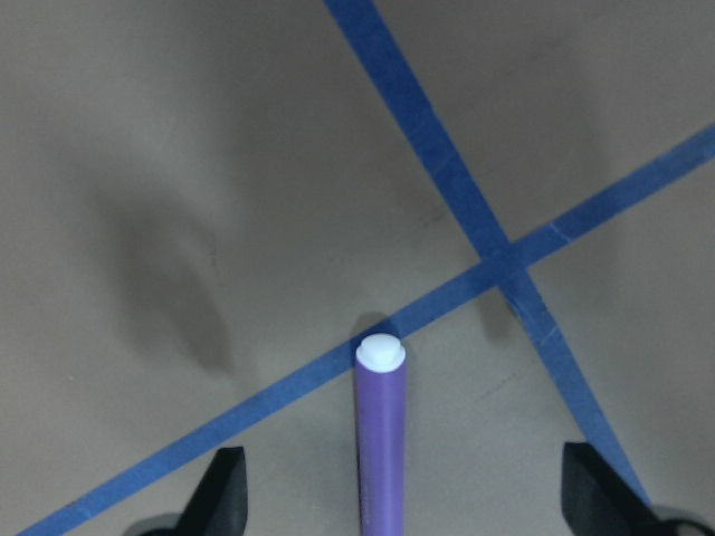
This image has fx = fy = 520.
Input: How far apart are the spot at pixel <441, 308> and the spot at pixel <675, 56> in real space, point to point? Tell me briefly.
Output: It comes to 95 millimeters.
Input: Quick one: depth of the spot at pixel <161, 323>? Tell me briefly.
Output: The depth is 158 millimeters.
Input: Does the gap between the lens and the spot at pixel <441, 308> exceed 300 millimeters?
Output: no
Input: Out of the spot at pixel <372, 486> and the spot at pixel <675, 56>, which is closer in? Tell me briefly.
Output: The spot at pixel <675, 56> is in front.
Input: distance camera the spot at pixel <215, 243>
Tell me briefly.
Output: Roughly 149 millimeters from the viewpoint.
